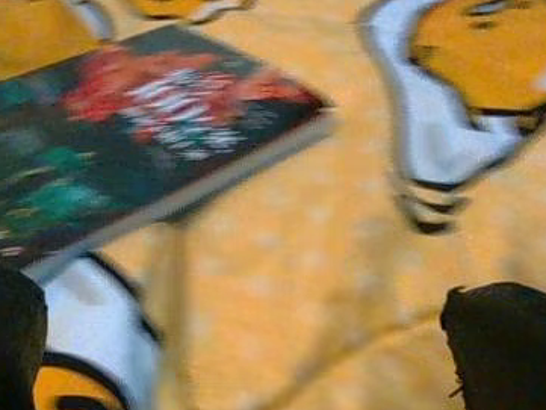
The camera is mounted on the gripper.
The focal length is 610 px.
the depth at the spot at pixel (31, 353)?
9.0 centimetres
the depth at the spot at pixel (375, 182)?
32.4 centimetres
the depth at the spot at pixel (44, 65)?
35.7 centimetres
the depth at the spot at pixel (481, 82)?
39.0 centimetres
the depth at the spot at pixel (99, 218)?
26.6 centimetres
the depth at the spot at pixel (5, 374)?
7.8 centimetres
Based on this photo, what's the distance between the spot at pixel (481, 82) and the spot at pixel (103, 315)?
27.2 centimetres
distance from camera to the spot at pixel (103, 315)?
23.4 centimetres
